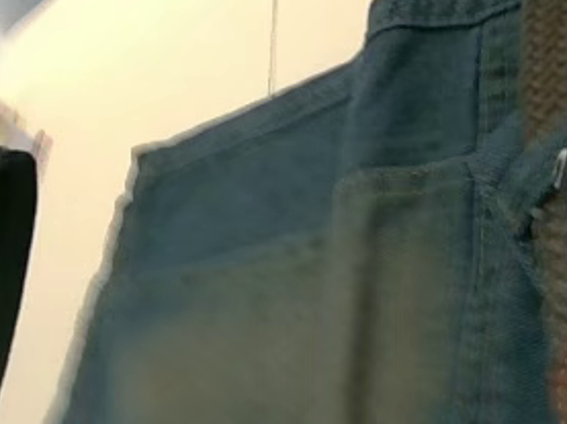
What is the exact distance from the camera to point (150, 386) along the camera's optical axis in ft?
0.983

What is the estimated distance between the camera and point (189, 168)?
0.365 m

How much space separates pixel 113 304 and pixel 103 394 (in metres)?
0.045

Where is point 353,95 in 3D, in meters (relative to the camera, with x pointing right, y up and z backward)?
(0.023, 0.040, -0.278)

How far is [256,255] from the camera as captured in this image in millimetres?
290

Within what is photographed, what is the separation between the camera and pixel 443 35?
0.867ft

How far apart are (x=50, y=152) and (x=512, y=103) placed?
0.391 m

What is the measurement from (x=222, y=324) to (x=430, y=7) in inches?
5.10

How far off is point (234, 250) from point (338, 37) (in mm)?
99

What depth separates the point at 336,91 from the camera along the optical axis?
1.007ft

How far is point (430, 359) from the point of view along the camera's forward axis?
204 millimetres

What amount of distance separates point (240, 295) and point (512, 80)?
117 mm

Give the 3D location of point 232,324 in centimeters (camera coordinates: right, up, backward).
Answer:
(-1.8, -3.8, -27.9)

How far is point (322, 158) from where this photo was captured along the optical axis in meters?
0.288

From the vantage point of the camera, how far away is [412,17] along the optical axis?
0.271 metres

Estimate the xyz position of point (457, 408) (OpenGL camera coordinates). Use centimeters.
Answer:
(3.9, -4.5, -19.1)

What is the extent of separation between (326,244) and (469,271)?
0.200 ft

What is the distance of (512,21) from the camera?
0.244 m
